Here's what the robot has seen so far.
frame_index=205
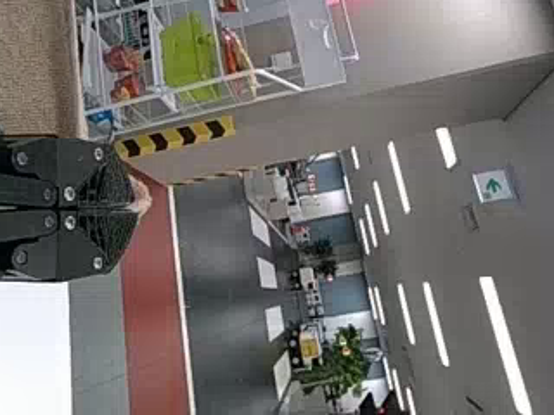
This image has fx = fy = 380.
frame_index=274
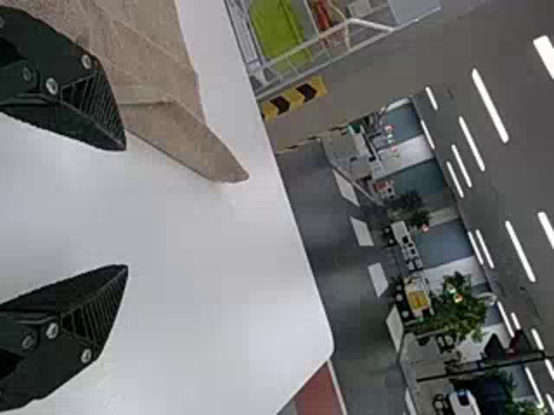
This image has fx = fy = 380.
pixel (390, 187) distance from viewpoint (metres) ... 12.81
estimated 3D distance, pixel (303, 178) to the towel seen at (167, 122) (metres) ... 4.37
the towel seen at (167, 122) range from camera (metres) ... 0.40
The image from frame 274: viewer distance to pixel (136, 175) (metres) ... 0.35
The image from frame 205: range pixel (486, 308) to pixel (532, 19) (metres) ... 2.88
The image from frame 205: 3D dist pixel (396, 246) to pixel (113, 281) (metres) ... 6.72
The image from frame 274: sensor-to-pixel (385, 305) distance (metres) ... 6.99
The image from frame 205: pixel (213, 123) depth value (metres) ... 2.31
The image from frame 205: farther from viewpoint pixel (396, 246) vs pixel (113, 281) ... pixel (396, 246)
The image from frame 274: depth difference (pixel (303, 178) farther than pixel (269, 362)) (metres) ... 4.28
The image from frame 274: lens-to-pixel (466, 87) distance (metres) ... 6.89
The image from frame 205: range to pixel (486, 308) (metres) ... 3.96
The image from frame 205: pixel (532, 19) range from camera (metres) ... 2.15
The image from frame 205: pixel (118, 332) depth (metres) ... 2.15
